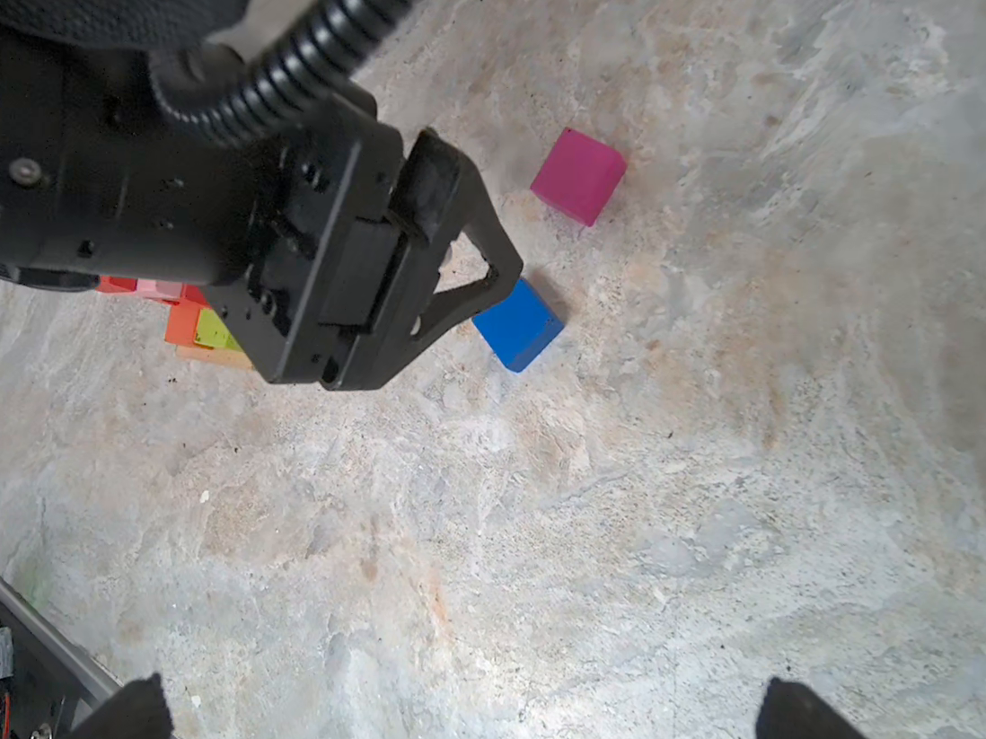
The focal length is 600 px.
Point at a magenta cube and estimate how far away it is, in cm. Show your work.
Pixel: (583, 171)
Edges: (547, 157), (610, 194)
Size in the image = sqrt((610 - 547)^2 + (194 - 157)^2) = 73 px
Real size ≈ 3.3 cm
Depth = focal length * real size / size in the image = 600 * 3.3 / 73 = 27.1 cm
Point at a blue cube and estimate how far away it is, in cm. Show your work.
Pixel: (517, 328)
Edges: (492, 348), (544, 303)
Size in the image = sqrt((544 - 492)^2 + (348 - 303)^2) = 69 px
Real size ≈ 2.9 cm
Depth = focal length * real size / size in the image = 600 * 2.9 / 69 = 25.2 cm
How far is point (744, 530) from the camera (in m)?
0.221
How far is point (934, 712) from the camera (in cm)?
18.7
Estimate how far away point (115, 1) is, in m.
0.103
